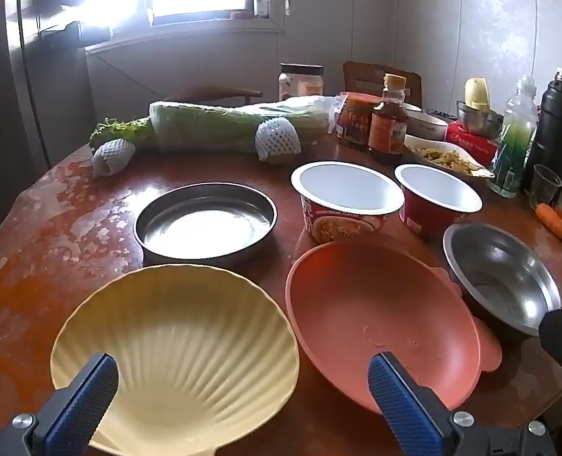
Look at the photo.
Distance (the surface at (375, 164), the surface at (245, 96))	99.2 cm
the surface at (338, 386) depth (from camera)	14.4 cm
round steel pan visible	yep
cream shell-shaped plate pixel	(178, 358)
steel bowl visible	yep
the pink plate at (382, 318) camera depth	21.6 cm
